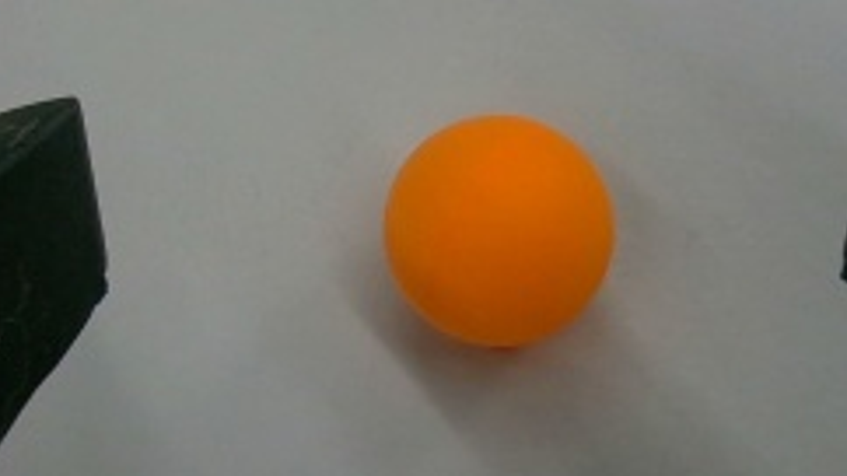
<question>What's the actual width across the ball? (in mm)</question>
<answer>A grasp on the ball requires a jaw opening of about 38 mm.</answer>
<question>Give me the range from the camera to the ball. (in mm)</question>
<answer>The z-distance from the camera to the ball is 122 mm.</answer>
